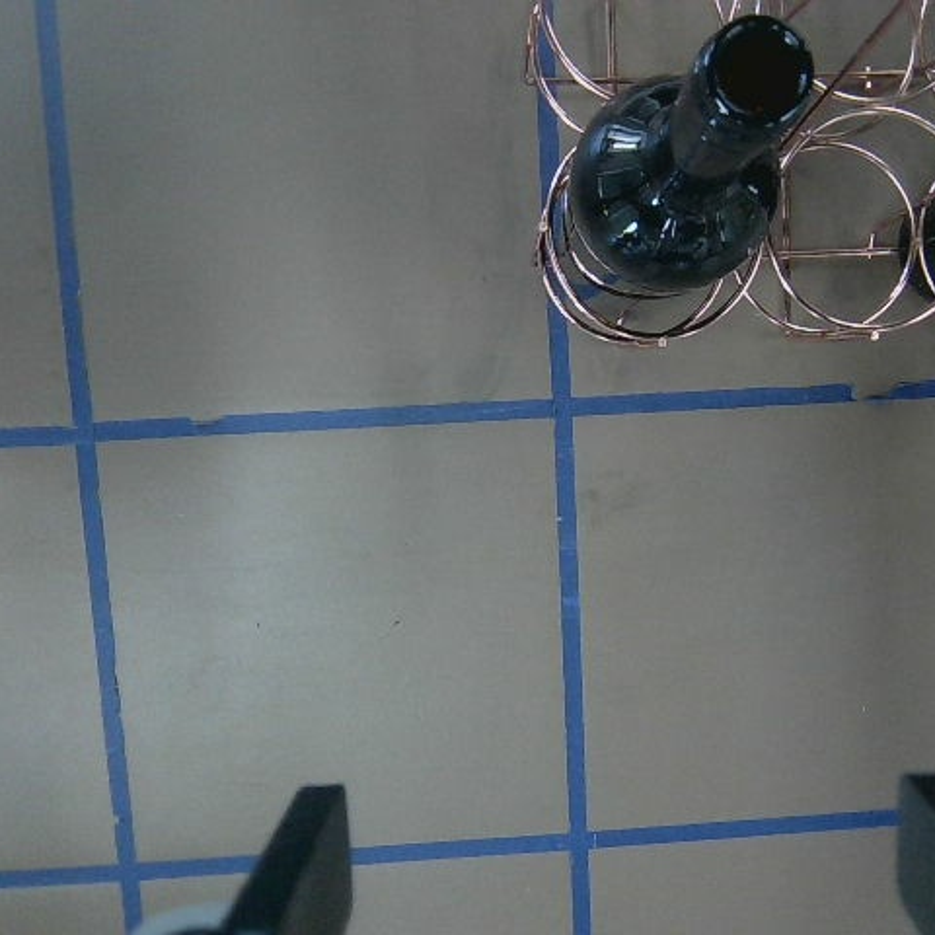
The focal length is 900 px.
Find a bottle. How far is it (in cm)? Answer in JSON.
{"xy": [673, 189], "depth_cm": 27.6}
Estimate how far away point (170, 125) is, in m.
0.444
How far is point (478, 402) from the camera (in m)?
0.467
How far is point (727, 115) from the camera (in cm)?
20.8
